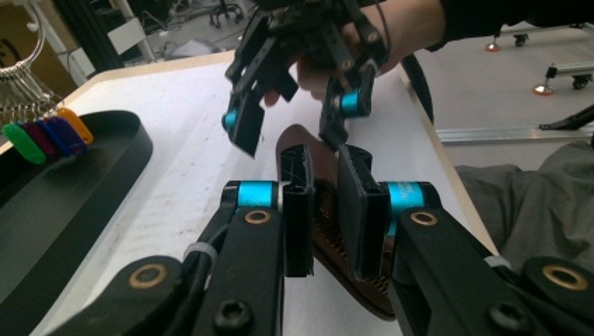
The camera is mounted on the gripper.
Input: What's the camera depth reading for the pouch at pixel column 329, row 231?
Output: approx. 12.1 cm
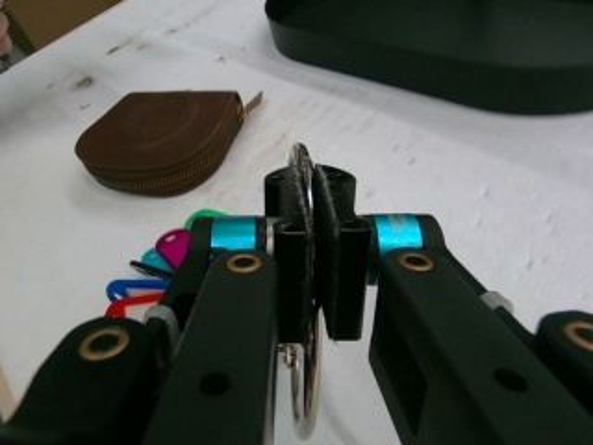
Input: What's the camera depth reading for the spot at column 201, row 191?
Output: approx. 24.9 cm
